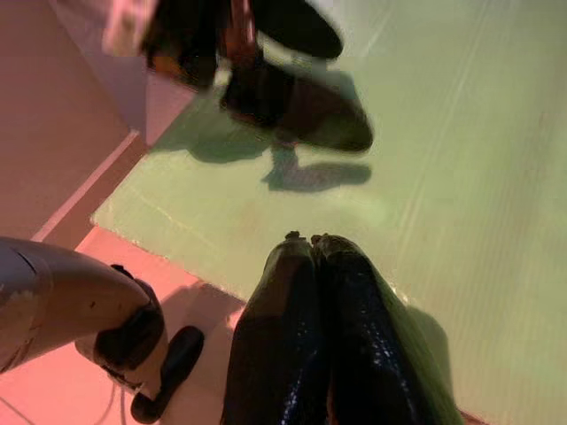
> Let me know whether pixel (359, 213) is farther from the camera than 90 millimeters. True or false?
True.
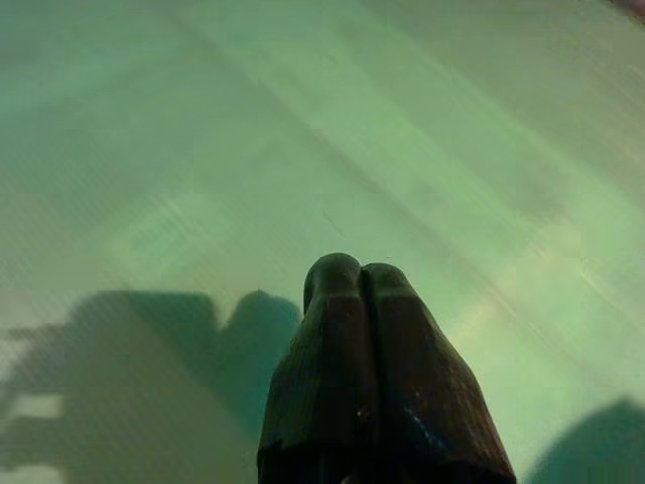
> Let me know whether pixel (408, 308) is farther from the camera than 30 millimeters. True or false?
True.
